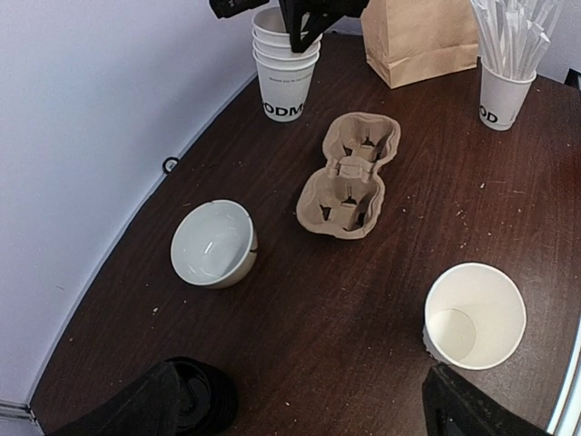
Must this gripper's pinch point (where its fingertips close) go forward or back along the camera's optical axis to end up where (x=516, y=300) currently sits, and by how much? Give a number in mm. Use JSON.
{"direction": "forward", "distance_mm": 111}

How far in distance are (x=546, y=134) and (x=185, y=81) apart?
0.68 m

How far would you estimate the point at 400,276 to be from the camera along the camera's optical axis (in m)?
0.35

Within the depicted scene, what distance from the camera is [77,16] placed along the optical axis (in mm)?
310

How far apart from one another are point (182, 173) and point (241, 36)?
35.5 centimetres

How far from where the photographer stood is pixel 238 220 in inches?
15.39

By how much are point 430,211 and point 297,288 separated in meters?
0.20

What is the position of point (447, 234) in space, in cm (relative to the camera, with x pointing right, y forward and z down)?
(18.8, 35.7, 0.9)

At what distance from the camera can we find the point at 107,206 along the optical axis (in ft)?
1.62

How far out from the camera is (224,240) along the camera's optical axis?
0.41 metres

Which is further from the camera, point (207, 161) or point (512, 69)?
point (207, 161)

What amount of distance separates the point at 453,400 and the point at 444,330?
0.868 feet

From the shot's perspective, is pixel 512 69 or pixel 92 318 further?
pixel 92 318

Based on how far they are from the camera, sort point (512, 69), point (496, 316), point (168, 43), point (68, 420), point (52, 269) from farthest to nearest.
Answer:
point (168, 43) > point (52, 269) > point (68, 420) > point (512, 69) > point (496, 316)

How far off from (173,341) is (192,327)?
35 millimetres

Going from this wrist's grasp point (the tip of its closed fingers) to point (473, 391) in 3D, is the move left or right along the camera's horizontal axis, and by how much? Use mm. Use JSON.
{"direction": "right", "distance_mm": 49}

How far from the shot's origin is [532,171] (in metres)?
0.36

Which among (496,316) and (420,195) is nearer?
(496,316)

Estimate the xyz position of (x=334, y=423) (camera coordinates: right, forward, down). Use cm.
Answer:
(3.9, 28.4, 21.3)

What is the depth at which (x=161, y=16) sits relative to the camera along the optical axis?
1.411 feet

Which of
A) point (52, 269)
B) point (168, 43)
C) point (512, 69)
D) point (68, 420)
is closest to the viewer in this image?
point (512, 69)

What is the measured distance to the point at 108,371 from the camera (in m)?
0.38

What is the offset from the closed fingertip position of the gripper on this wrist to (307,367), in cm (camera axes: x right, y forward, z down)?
(0.9, 23.0, 10.6)

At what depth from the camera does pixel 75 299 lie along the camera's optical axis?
468 mm

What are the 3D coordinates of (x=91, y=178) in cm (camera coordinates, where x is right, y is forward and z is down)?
(-36.4, 44.8, -8.6)

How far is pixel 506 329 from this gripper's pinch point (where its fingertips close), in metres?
0.21

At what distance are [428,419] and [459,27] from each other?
1.965 feet
